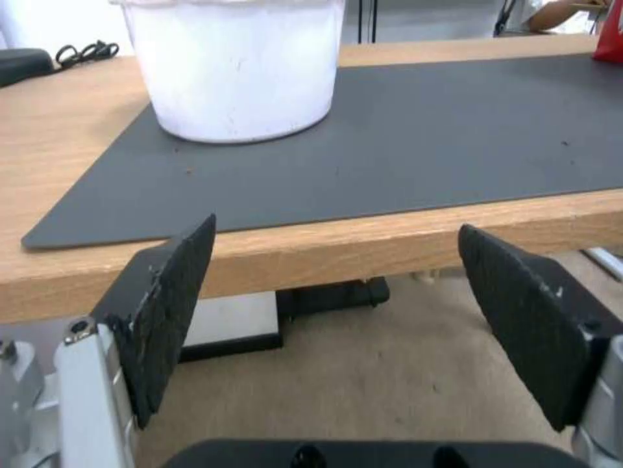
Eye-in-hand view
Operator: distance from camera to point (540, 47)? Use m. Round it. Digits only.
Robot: 0.68
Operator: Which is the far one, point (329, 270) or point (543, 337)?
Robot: point (329, 270)
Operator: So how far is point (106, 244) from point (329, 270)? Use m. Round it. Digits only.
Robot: 0.14
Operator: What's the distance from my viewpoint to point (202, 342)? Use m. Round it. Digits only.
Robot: 1.14
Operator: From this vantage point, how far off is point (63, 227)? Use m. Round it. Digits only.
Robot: 0.21
